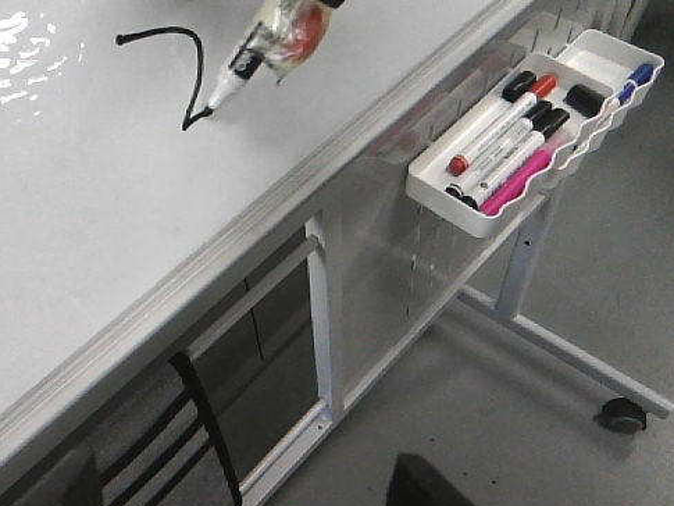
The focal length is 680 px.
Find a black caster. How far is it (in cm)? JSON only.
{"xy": [626, 414], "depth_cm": 110.7}
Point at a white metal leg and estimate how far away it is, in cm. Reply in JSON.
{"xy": [556, 349], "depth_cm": 115.7}
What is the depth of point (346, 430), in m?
1.191
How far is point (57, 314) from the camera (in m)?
0.320
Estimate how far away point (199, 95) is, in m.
0.343
